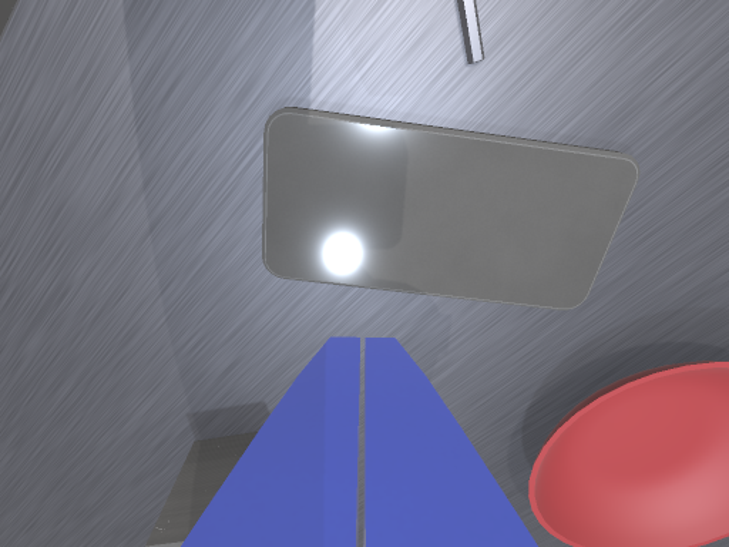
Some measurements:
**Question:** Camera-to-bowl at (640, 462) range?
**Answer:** 22.4 cm

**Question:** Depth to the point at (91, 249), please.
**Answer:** 17.2 cm

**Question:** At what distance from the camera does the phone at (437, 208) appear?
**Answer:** 15.5 cm

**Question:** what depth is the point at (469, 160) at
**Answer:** 14.7 cm

